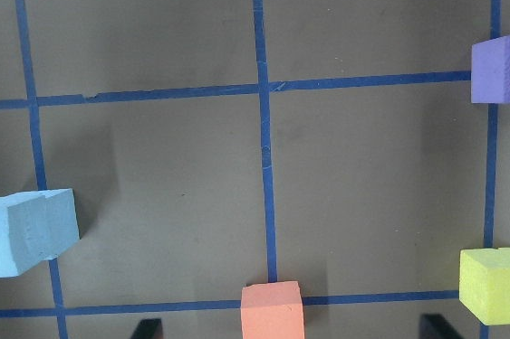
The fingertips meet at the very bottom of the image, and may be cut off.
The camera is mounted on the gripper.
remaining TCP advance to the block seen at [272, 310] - 241 mm
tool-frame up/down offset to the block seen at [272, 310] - 97 mm down
